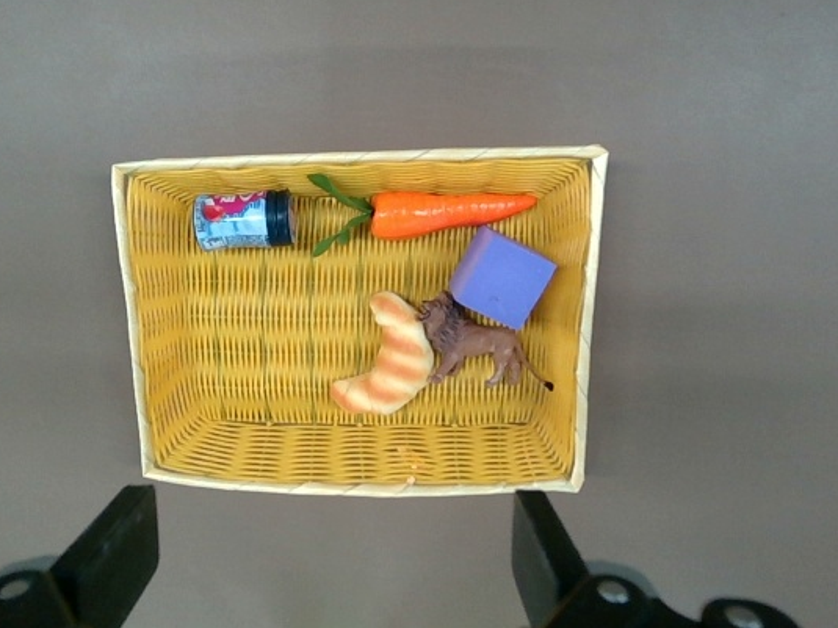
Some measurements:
### Quick sanity check: is the yellow basket seen at (x=243, y=334) closer than 90 centimetres to the end effector tips?
a) Yes
b) No
a) Yes

